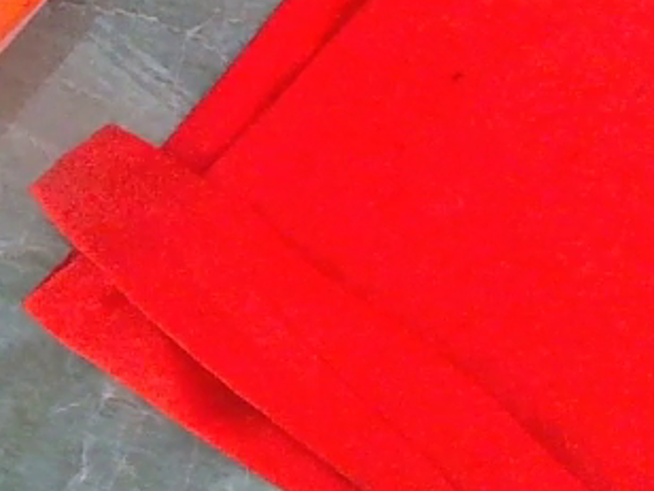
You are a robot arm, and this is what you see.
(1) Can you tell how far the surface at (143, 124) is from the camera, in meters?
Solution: Close to 0.236 m.
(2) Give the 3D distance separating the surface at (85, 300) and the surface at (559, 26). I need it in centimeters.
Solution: It comes to 16.7 cm.
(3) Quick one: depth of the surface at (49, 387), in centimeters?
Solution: About 22.6 cm from the camera.
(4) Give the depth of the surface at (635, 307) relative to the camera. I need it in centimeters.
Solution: 26.2 cm.
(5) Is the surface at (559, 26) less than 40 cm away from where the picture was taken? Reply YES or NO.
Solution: YES
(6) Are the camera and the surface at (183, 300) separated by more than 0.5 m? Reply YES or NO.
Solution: NO
